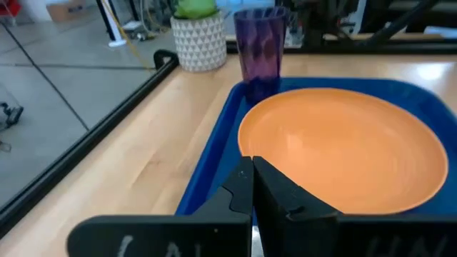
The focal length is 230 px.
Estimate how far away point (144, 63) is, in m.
3.068
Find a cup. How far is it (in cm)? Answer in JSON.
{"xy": [260, 22], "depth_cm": 35.8}
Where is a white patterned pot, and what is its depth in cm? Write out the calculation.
Position in the image: (198, 34)
Endpoints: (197, 20), (203, 71)
Size in pixels = √((203 - 197)² + (71 - 20)²) = 51 px
Physical size ≈ 12.3 cm
Depth = focal length × physical size / size in pixels = 230 × 12.3 / 51 = 55.5 cm
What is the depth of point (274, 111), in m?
0.391
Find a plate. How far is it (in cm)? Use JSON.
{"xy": [350, 145], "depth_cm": 34.2}
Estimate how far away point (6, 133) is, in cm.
224.5
